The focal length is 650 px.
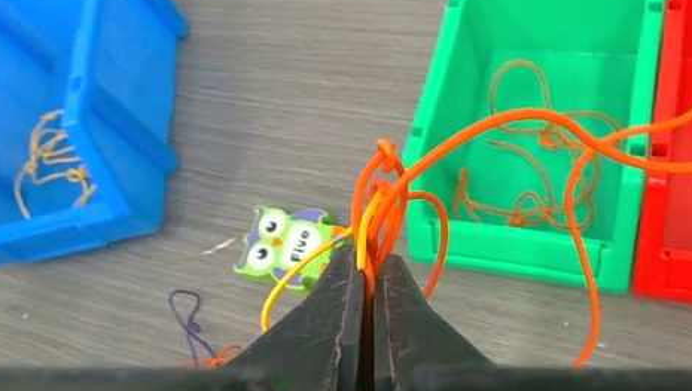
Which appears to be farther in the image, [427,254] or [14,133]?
[14,133]

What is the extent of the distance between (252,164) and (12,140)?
0.207m

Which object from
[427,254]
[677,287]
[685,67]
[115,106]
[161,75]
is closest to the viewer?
[677,287]

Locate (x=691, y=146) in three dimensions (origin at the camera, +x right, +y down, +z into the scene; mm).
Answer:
(206, -29, 372)

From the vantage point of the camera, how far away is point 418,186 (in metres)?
0.345

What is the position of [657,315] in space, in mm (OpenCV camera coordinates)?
(169, 66, 340)

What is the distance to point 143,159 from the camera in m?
0.465

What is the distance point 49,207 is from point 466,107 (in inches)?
13.05

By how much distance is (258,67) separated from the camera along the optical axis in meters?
0.518

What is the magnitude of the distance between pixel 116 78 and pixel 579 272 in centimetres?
32.9

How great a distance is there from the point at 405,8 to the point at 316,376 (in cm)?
45.3

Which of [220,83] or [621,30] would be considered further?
[220,83]

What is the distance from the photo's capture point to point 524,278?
1.221 ft

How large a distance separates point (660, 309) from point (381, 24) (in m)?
0.288

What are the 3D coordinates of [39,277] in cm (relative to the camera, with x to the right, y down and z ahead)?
(-23.0, 6.2, 49.5)

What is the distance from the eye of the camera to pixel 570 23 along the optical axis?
393 mm

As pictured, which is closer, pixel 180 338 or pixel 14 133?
pixel 180 338

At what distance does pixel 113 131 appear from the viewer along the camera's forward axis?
437 mm

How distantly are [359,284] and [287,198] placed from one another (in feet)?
1.108

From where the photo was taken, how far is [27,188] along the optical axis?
0.523 metres

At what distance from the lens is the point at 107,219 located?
42.6 centimetres

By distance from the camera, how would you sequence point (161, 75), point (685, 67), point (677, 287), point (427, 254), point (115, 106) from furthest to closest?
point (161, 75) > point (115, 106) > point (685, 67) > point (427, 254) > point (677, 287)

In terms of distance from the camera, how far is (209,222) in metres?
0.466
